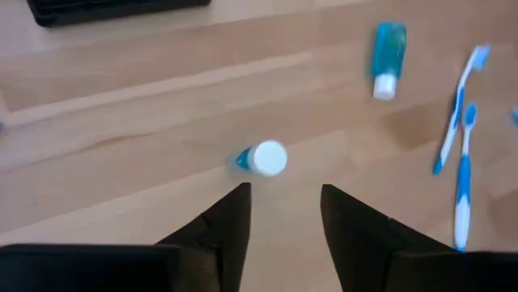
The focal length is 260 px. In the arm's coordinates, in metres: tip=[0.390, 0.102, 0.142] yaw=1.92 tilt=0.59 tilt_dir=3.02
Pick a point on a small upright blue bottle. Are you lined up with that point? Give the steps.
Small upright blue bottle: at (261, 159)
Where the gripper would land: (227, 194)
Error right in the picture ≈ 0.006 m
Error up in the picture ≈ 0.022 m
Picture right, in the arm's axes = (cos(yaw), sin(yaw)) = (cos(1.92), sin(1.92)) = (-0.342, 0.940)
Picture up, in the arm's axes = (-sin(yaw), cos(yaw)) = (-0.940, -0.342)
Move = error right × picture right + error up × picture up = 0.006 × (-0.342, 0.940) + 0.022 × (-0.940, -0.342) = (-0.023, -0.002) m
Target = tip + move = (0.390, 0.102) + (-0.023, -0.002) = (0.367, 0.100) m
Distance to move = √((-0.023)² + (-0.002)²) = 0.023 m
Lined up (within 0.02 m)? 0.023 ≥ 0.02, so no
